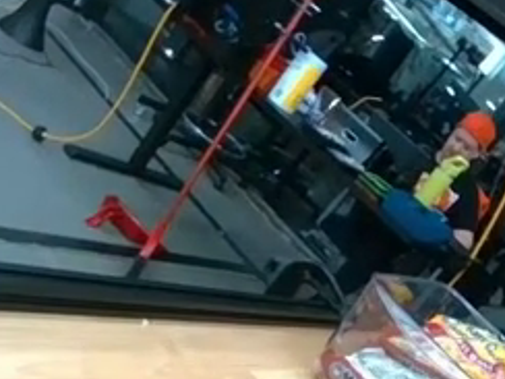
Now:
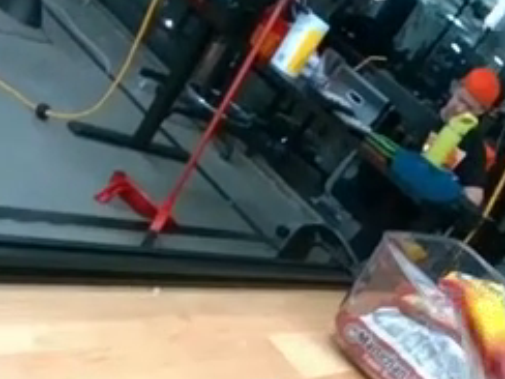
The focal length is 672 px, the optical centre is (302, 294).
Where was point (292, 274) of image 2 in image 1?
[280, 311]
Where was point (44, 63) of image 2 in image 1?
[44, 86]
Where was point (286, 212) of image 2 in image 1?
[277, 245]
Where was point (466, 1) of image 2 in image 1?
[462, 46]
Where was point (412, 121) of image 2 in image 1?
[405, 161]
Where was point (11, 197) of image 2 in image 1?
[2, 217]
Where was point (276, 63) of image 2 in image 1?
[273, 98]
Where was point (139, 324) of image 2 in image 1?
[125, 355]
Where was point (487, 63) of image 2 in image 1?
[480, 107]
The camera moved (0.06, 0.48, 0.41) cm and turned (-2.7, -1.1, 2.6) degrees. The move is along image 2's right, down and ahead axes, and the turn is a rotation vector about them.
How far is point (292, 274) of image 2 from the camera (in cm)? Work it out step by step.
Same point in image 1: (280, 311)
Lens distortion: small
Without the rotation = (280, 311) rotated by (2.7, 1.1, -2.6) degrees = (293, 280)
Parallax in y = 280 - 274 = 6 px, too small to triangulate
Depth: about 61.6 cm
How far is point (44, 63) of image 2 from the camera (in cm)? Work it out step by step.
Same point in image 1: (44, 86)
Lens distortion: small
Without the rotation = (44, 86) rotated by (2.7, 1.1, -2.6) degrees = (45, 64)
Parallax in x = 45 - 44 = 1 px, too small to triangulate
Depth: about 303.8 cm
